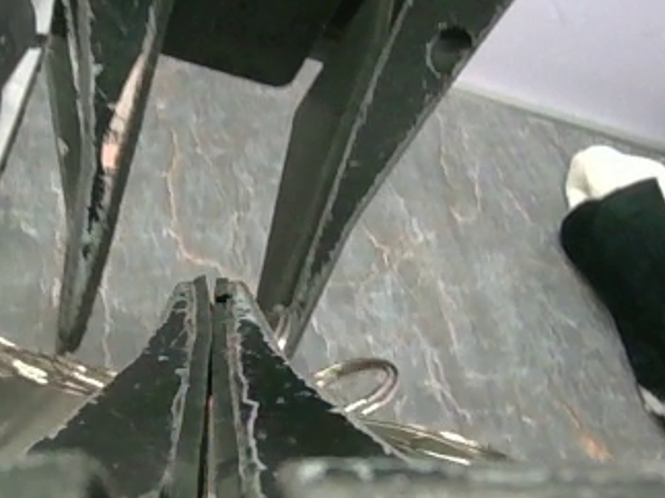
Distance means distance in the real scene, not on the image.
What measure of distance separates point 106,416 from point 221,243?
393 millimetres

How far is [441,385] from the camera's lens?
0.478 m

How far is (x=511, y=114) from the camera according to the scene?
2.161 ft

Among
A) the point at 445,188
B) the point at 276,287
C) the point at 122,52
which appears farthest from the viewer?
the point at 445,188

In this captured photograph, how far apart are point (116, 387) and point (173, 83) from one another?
0.470 meters

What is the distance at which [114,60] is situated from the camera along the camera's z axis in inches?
6.12

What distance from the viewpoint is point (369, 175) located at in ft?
0.565

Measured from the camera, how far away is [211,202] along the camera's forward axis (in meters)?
0.495

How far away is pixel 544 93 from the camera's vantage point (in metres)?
0.754

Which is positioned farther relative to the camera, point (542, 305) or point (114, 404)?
point (542, 305)

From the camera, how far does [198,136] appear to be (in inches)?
20.65

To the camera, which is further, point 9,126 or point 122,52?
point 9,126

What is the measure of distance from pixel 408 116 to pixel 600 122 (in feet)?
2.125

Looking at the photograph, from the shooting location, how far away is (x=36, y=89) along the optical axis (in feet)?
1.632

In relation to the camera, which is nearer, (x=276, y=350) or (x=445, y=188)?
(x=276, y=350)

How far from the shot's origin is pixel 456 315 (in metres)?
0.513

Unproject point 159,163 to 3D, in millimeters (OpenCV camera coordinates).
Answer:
(-99, -49, 500)

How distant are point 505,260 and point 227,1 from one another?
392 millimetres

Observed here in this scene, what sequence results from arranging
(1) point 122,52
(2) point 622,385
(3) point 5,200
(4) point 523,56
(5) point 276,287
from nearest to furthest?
(1) point 122,52
(5) point 276,287
(3) point 5,200
(2) point 622,385
(4) point 523,56

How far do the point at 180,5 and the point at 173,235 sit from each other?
28.6 cm

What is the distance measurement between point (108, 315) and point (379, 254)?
0.169 meters

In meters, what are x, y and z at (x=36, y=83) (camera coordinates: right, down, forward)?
(-0.174, -0.097, 0.500)

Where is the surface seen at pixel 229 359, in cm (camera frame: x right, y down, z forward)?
(-1.3, 1.3, 10.9)
